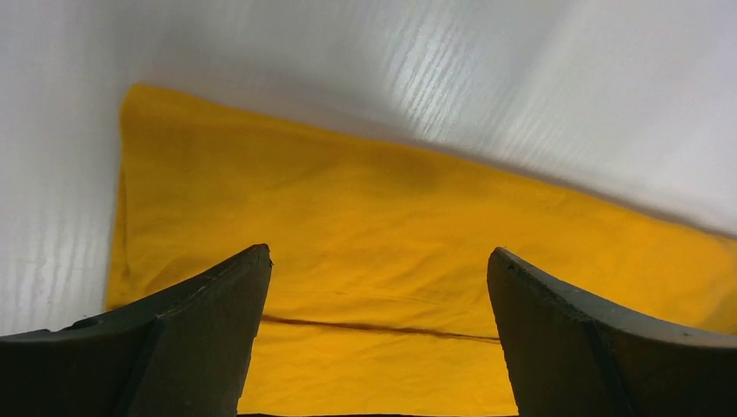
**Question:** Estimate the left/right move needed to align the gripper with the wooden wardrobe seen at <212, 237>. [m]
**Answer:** not in frame

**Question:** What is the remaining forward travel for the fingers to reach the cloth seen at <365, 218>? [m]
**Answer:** 0.037 metres

